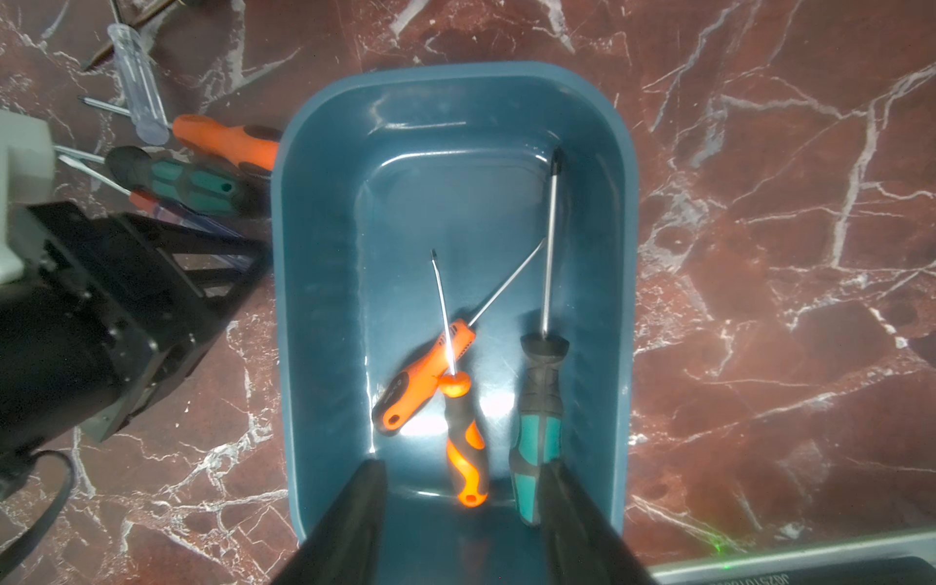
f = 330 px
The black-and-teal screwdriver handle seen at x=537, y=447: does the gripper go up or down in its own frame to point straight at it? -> down
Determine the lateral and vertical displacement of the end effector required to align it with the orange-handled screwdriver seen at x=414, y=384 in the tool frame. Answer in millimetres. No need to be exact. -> left by 29, then down by 50
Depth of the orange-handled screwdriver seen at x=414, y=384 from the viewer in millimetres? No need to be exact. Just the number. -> 200
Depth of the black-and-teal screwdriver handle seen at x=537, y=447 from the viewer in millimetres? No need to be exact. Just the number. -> 187
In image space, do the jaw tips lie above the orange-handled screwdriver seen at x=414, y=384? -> no
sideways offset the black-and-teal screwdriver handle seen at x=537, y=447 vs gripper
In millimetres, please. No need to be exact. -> right by 43
